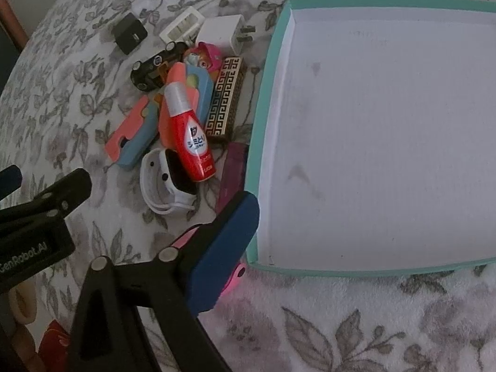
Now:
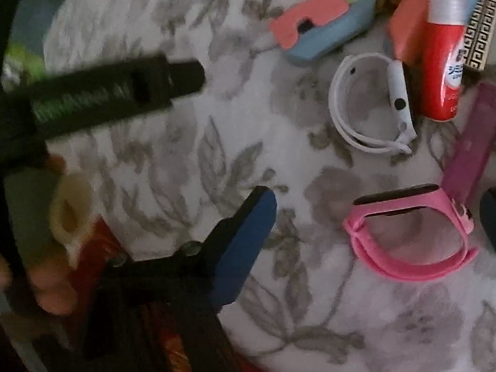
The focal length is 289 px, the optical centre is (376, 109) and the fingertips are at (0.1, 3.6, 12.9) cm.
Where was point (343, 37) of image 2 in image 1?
[146, 142]
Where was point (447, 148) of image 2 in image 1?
[217, 198]
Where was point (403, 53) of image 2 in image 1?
[167, 142]
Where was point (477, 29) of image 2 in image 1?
[219, 104]
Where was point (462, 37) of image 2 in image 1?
[195, 117]
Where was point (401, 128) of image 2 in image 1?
[171, 193]
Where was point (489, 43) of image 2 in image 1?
[229, 111]
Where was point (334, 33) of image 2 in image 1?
[138, 141]
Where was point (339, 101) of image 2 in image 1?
[147, 187]
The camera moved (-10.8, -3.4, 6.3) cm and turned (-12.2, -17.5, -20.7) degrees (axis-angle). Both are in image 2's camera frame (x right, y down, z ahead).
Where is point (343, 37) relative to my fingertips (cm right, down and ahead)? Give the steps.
Match in image 1: (146, 142)
Lens distortion: too large to triangulate
Estimated depth: about 17.9 cm
Right of the camera = (x - centre x) * depth / focal length = (343 - 376) * 17.9 / 289 = -2.0 cm
Down from the camera = (y - centre y) * depth / focal length = (37 - 109) * 17.9 / 289 = -4.5 cm
From the fingertips = (right, down, depth) - fingertips = (-2.0, -4.5, 17.9) - (0.1, 3.6, 12.9) = (-2.1, -8.1, 5.0) cm
If I closed now, would that point be between the fingertips? no
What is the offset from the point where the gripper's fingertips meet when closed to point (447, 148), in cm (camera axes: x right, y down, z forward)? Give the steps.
Match in image 1: (217, 198)
Lens distortion: too large to triangulate
Estimated depth: about 16.1 cm
Right of the camera = (x - centre x) * depth / focal length = (447 - 376) * 16.1 / 289 = 4.0 cm
Down from the camera = (y - centre y) * depth / focal length = (148 - 109) * 16.1 / 289 = 2.2 cm
From the fingertips = (right, down, depth) - fingertips = (4.0, 2.2, 16.1) - (0.1, 3.6, 12.9) = (3.9, -1.4, 3.2) cm
If I closed now, would that point be between the fingertips? no
